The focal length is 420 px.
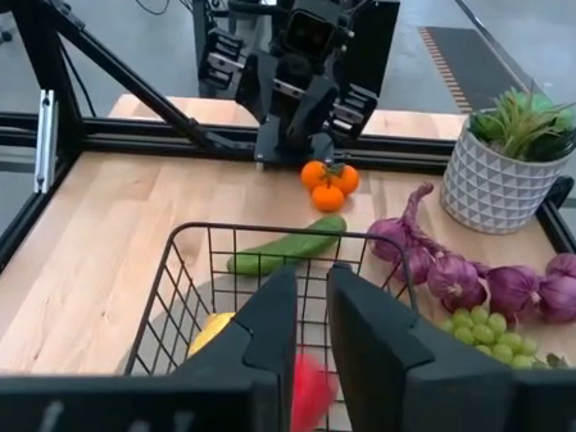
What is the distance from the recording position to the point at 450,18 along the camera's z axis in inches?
147.17

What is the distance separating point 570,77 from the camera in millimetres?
3139

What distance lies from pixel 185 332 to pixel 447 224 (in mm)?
388

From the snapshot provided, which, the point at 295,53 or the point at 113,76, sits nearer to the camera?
the point at 295,53

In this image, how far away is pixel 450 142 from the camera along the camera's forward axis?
0.72m

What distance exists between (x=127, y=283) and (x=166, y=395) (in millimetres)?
501

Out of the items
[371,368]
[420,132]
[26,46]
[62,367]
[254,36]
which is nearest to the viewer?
[371,368]

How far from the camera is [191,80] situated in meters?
2.42

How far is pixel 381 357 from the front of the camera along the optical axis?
69mm

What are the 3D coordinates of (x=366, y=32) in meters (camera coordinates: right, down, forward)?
(0.392, -0.925, 2.100)

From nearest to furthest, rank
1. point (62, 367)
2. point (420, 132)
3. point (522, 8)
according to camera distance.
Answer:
point (62, 367) < point (420, 132) < point (522, 8)

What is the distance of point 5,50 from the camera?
278.8cm

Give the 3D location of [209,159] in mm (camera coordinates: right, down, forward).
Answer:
(-129, -92, 677)

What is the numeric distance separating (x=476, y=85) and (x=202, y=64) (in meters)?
2.82

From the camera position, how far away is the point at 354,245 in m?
0.56

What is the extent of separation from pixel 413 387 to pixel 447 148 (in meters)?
0.71

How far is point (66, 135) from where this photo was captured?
25.27 inches

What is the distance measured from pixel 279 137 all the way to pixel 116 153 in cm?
27.0

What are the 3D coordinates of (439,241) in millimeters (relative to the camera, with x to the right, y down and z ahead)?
(207, 35, 577)

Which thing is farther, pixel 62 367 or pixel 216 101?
pixel 216 101

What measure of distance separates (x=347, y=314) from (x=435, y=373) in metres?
0.03

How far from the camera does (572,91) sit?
2977mm
